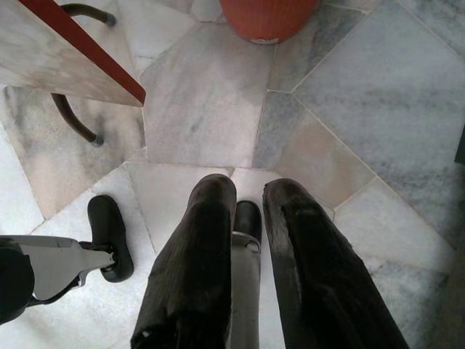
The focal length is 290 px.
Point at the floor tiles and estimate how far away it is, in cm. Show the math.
Position in the image: (218, 94)
Edges: (201, 165), (211, 23)
Span in pixels = √((211 - 201)² + (165 - 23)²) = 142 px
Real span ≈ 32.3 cm
Distance from the camera = focal length × real span / span in pixels = 290 × 32.3 / 142 = 66.0 cm
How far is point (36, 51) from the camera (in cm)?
24.5
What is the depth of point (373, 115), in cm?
63.6
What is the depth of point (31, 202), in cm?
69.4
